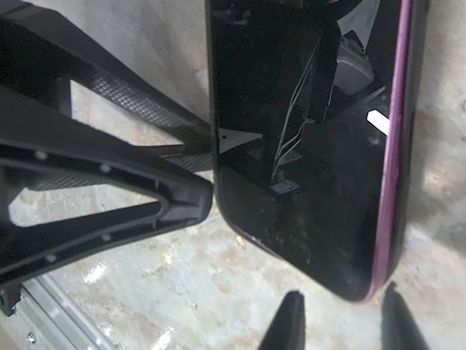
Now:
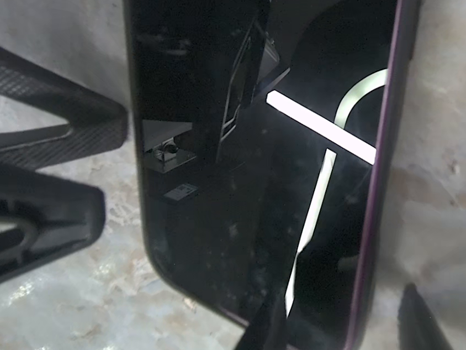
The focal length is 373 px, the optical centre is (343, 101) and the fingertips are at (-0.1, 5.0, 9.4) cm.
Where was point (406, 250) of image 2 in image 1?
[424, 185]
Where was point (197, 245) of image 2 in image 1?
[253, 191]
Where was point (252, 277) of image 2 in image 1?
[295, 220]
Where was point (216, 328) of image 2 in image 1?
[262, 263]
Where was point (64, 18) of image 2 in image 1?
out of view
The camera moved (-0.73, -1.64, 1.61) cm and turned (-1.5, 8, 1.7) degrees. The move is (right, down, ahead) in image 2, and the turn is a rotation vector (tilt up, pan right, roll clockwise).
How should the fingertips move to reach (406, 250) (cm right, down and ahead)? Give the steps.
In image 1: (424, 185)
Lens distortion: small
Corrected for the turn = (424, 185) rotated by (1.5, -8, -1.7) degrees = (373, 172)
Parallax in y = 172 - 250 = -78 px
Pixels from centre = 172 - 101 = 71 px
Depth = (focal length * move down - pixels from centre * move ahead) / parallax = (373 * (-1.64) - 71 * 1.61) / (-78) = (-611.72 - 114.31) / (-78) = -726.03 / (-78) = 9.3 cm
Right of the camera: about 1.6 cm
Down from the camera: about 3.5 cm
Offset = (right, down, depth) - fingertips = (1.6, 3.5, 9.3) - (-0.1, 5.0, 9.4) = (1.7, -1.5, -0.1) cm
Would the fingertips close on that exact spot? maybe
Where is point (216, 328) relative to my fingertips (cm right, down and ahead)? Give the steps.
In image 1: (262, 263)
Lens distortion: small
Corrected for the turn = (262, 263) rotated by (1.5, -8, -1.7) degrees = (212, 261)
Parallax in y = 261 - 328 = -67 px
Pixels from centre = 261 - 101 = 160 px
Depth = (focal length * move down - pixels from centre * move ahead) / parallax = (373 * (-1.64) - 160 * 1.61) / (-67) = (-611.72 - 257.6) / (-67) = -869.32 / (-67) = 13.0 cm
Right of the camera: about -4.4 cm
Down from the camera: about 7.4 cm
Offset = (right, down, depth) - fingertips = (-4.4, 7.4, 13.0) - (-0.1, 5.0, 9.4) = (-4.3, 2.4, 3.6) cm
Would the fingertips close on that exact spot? no
